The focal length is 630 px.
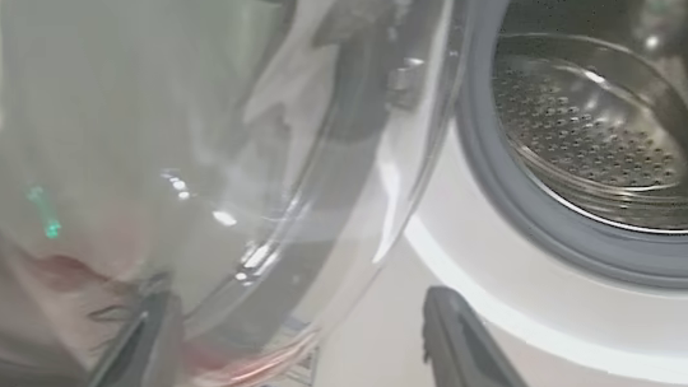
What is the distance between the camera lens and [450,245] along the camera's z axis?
0.577 m

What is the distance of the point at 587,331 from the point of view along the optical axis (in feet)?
1.846

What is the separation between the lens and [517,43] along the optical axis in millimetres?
840

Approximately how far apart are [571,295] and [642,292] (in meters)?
0.057

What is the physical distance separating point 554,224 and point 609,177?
1.088ft

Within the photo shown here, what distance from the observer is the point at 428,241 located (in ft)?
1.900

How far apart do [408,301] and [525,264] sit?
113 mm

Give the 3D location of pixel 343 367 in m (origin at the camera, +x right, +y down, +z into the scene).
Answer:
(-0.002, 0.187, 0.670)

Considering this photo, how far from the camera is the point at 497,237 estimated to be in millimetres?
560

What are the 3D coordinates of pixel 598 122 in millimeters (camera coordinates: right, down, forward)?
(326, -91, 830)

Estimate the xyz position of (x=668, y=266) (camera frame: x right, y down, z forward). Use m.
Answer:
(0.262, 0.060, 0.516)

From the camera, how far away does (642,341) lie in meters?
0.547

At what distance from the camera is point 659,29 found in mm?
780

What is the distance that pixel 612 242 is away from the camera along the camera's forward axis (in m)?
0.539

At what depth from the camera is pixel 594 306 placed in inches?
21.73
